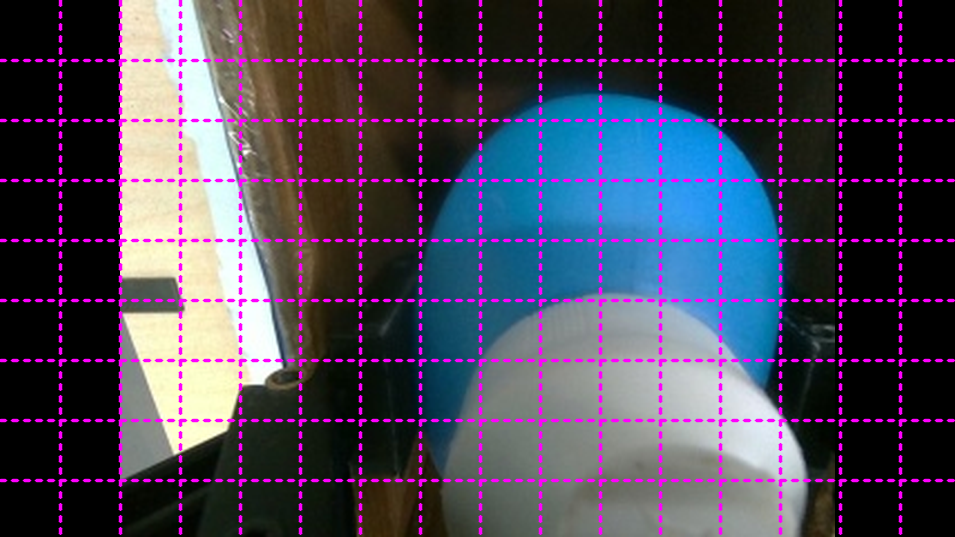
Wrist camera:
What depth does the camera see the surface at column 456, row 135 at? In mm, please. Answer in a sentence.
The surface at column 456, row 135 lies at roughly 220 mm from the camera.

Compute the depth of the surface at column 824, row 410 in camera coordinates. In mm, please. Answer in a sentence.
Looking through the camera, the surface at column 824, row 410 is about 71 mm away.

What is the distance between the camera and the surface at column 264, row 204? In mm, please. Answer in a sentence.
The distance between the camera and the surface at column 264, row 204 comes out to 66 mm.

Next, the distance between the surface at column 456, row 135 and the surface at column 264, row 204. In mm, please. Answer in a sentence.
Taking depth into account, the surface at column 456, row 135 and the surface at column 264, row 204 are 164 mm apart.

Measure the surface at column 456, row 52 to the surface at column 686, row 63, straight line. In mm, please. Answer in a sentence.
Measured point to point, the surface at column 456, row 52 and the surface at column 686, row 63 are 95 mm apart.

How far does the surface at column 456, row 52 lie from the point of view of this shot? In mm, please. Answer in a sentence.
By my estimate, the surface at column 456, row 52 is 209 mm from the camera.

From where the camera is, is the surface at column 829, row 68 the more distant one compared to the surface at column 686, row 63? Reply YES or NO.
NO.

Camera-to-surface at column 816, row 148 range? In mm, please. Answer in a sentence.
Along the camera's viewing axis, the surface at column 816, row 148 is 88 mm out.

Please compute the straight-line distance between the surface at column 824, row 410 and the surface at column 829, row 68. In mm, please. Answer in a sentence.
In the real scene, the surface at column 824, row 410 and the surface at column 829, row 68 are separated by 62 mm, point to point.

